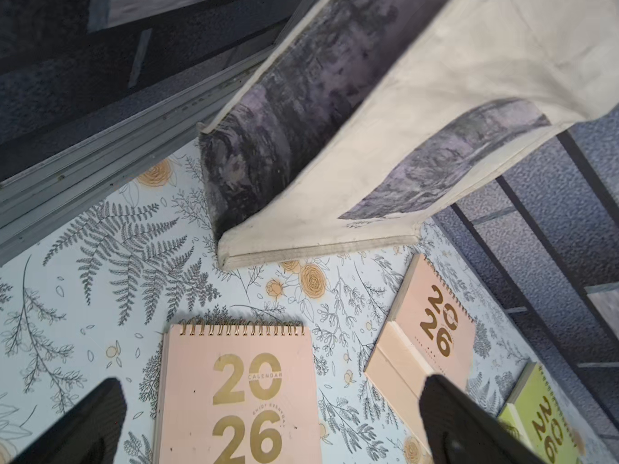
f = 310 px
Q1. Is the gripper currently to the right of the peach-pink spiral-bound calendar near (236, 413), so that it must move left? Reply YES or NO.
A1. YES.

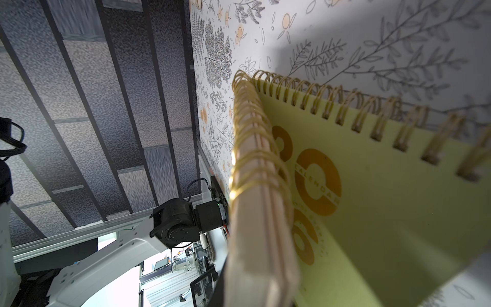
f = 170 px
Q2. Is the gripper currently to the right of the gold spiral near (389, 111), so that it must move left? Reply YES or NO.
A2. NO.

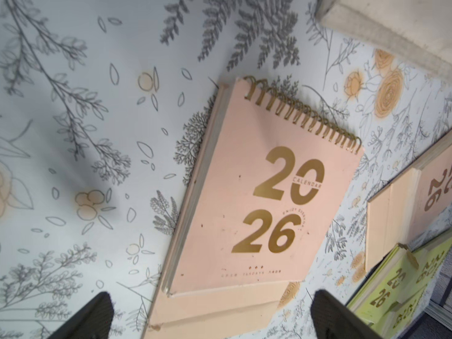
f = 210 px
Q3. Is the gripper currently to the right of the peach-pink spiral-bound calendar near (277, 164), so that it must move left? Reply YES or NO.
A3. NO.

